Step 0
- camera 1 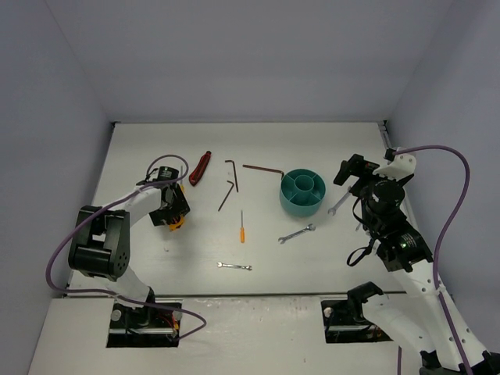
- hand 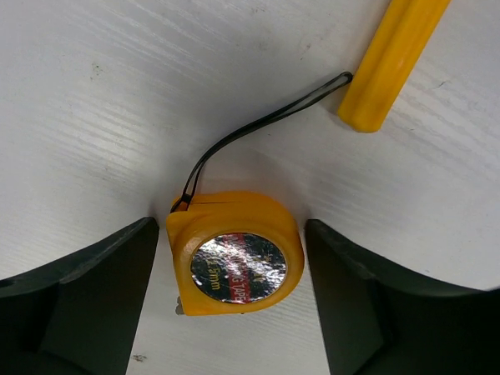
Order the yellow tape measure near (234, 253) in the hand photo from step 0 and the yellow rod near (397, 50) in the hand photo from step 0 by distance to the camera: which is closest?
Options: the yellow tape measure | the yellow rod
the yellow rod
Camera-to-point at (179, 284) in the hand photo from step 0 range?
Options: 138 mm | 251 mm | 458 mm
138 mm
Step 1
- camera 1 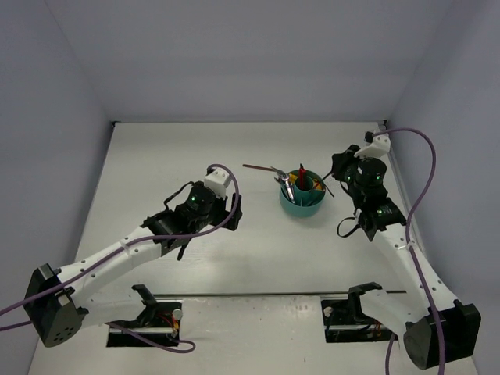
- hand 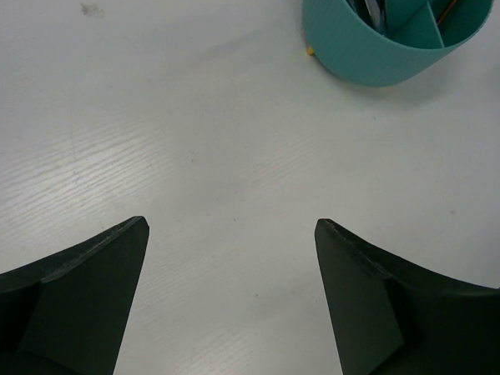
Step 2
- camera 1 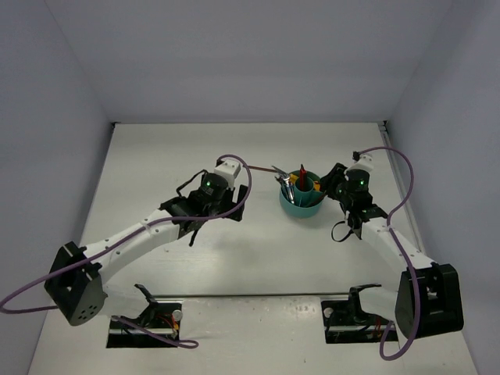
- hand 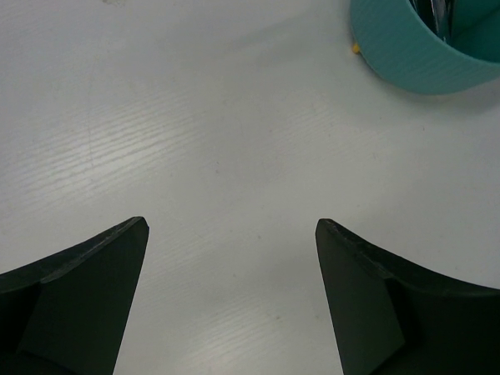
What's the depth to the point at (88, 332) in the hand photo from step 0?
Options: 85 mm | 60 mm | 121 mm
85 mm
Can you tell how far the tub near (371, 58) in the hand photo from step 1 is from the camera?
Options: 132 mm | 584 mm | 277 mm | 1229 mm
277 mm
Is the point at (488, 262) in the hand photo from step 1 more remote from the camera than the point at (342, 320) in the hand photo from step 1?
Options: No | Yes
Yes
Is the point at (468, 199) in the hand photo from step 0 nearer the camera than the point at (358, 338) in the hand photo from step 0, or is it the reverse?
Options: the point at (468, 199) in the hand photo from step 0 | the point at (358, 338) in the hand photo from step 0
the point at (358, 338) in the hand photo from step 0
